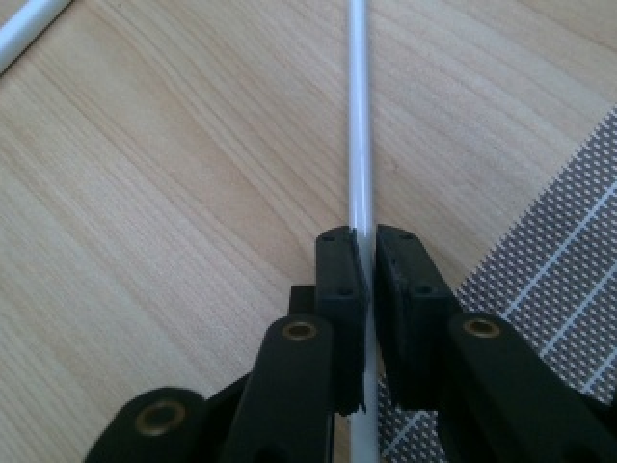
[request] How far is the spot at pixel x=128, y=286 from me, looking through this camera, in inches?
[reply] 4.7 inches
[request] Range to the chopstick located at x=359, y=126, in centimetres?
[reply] 11.6 centimetres
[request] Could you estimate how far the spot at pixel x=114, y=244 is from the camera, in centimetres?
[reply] 12.3 centimetres
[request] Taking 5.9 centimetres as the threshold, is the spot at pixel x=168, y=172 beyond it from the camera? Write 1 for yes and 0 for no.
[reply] 1
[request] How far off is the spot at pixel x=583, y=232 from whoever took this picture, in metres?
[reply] 0.105 metres
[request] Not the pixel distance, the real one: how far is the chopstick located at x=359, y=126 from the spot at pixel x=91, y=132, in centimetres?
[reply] 8.0 centimetres
